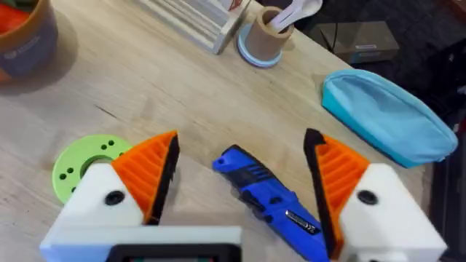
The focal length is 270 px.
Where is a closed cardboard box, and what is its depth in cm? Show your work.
Pixel: (361, 40)
Edge pixels: (353, 22), (355, 63)
Apparent size = sqrt((355 - 353)^2 + (63 - 22)^2) = 41 px
Physical size ≈ 27.8 cm
Distance = focal length * physical size / apparent size = 270 * 27.8 / 41 = 183.1 cm
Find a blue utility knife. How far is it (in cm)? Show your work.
Pixel: (266, 200)
Edge pixels: (264, 220), (290, 190)
Apparent size = sqrt((290 - 264)^2 + (220 - 190)^2) = 40 px
Physical size ≈ 4.9 cm
Distance = focal length * physical size / apparent size = 270 * 4.9 / 40 = 33.1 cm
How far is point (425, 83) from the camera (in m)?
2.05
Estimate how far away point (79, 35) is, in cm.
35.0
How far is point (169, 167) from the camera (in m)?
0.16
